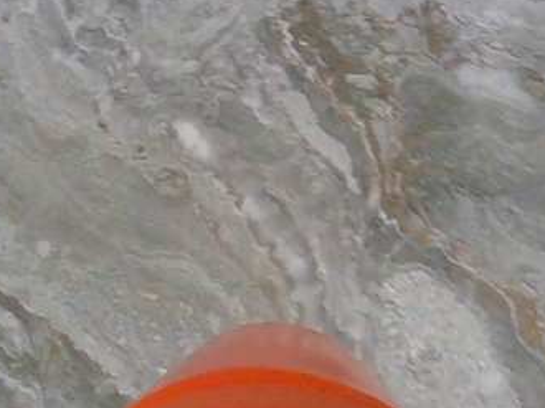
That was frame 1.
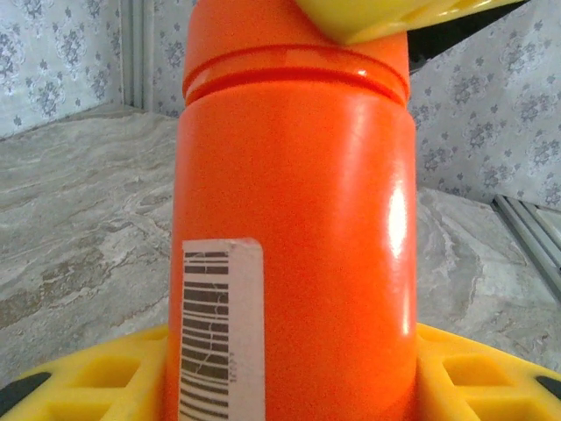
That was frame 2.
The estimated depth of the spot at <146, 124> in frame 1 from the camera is 15.0in.
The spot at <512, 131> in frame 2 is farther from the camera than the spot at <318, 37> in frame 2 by 21.1in.
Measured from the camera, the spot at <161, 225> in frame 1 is 14.1in away.
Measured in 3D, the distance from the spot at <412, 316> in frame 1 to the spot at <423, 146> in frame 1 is 3.2in.
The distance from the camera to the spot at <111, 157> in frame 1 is 15.1in.
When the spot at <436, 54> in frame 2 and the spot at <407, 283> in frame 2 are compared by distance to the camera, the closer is the spot at <407, 283> in frame 2.
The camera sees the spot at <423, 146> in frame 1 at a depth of 12.4in.
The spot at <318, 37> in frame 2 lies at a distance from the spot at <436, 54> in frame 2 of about 3.5in.
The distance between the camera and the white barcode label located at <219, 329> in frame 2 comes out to 2.3in.
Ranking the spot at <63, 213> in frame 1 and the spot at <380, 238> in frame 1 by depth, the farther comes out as the spot at <63, 213> in frame 1.
